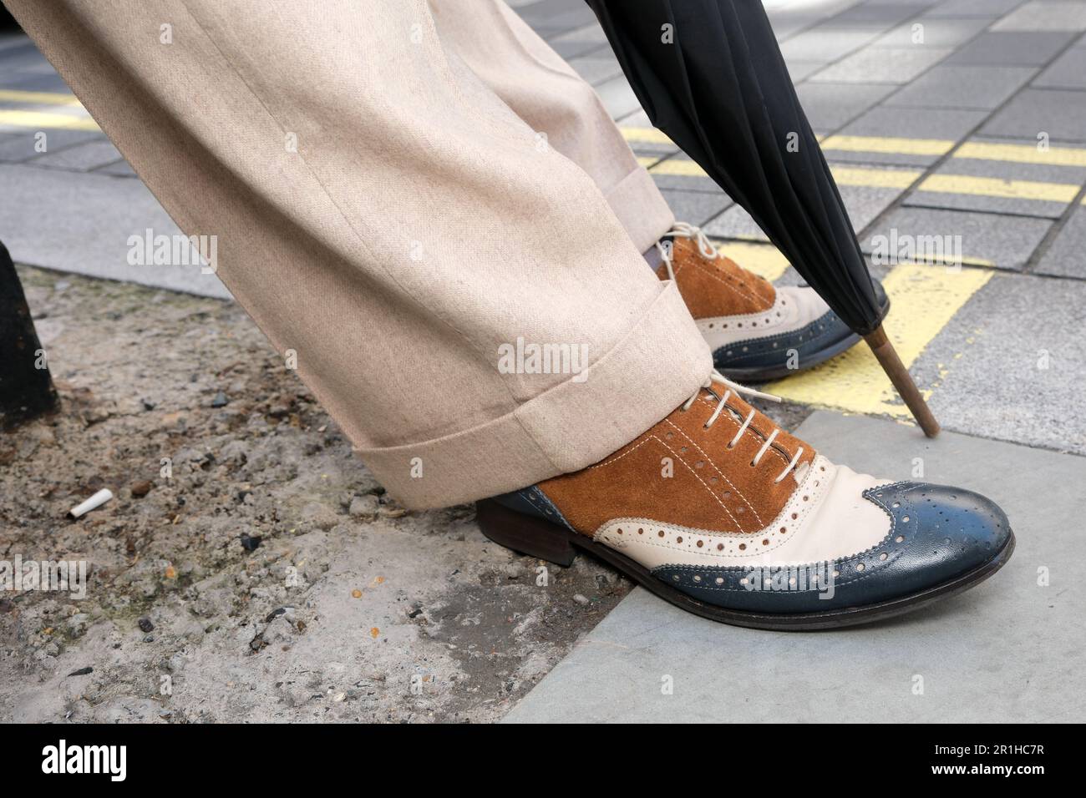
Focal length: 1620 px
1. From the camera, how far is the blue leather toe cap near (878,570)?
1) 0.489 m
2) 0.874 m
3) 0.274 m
2) 0.874 m
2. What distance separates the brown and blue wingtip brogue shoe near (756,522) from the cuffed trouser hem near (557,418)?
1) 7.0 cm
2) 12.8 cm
2) 12.8 cm
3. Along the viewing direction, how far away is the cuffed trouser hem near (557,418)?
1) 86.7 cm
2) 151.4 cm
1) 86.7 cm
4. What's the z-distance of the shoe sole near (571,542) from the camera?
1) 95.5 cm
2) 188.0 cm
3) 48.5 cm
1) 95.5 cm
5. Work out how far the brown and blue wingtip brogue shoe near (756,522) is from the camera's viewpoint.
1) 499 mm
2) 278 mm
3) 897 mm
3) 897 mm
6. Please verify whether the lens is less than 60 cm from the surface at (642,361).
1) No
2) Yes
1) No
